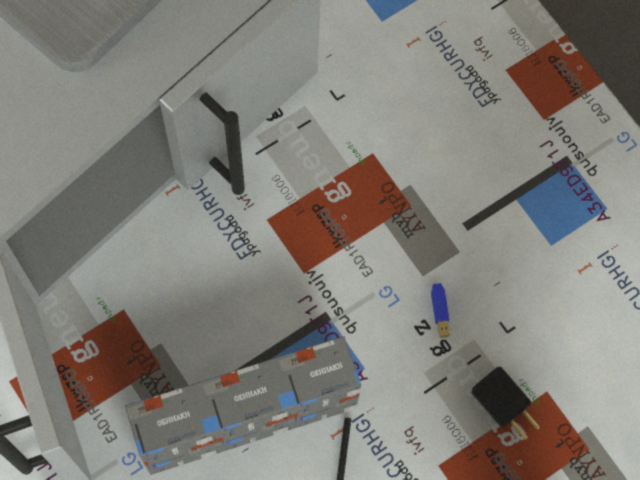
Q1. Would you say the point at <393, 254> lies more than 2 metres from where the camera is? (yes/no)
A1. no

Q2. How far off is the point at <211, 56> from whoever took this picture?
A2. about 1.067 metres

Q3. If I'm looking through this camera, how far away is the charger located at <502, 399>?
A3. about 1.142 metres

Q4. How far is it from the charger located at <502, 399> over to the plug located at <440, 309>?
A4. about 0.088 metres

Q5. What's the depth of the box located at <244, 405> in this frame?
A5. about 1.068 metres

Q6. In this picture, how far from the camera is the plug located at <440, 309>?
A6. about 1.174 metres

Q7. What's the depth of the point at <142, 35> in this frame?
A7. about 1.071 metres

